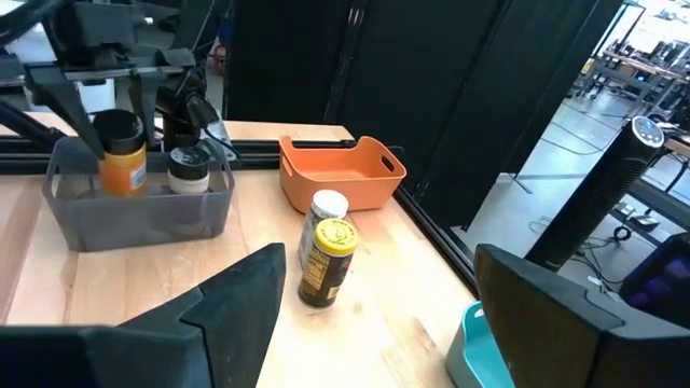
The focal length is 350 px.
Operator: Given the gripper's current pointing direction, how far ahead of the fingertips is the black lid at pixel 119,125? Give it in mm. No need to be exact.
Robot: 262
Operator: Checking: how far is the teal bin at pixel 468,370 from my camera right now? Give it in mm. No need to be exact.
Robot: 358
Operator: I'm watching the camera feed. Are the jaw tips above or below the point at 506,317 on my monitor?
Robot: above
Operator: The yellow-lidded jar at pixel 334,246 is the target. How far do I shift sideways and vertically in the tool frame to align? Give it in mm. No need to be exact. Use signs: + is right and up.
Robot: -25, -125
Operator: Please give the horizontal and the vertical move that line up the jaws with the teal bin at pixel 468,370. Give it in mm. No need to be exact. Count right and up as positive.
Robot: 114, -239
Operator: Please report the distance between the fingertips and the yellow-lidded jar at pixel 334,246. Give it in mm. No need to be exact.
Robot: 266
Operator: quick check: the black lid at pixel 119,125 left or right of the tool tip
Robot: left
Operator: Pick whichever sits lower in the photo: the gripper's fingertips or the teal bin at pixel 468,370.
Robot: the teal bin at pixel 468,370
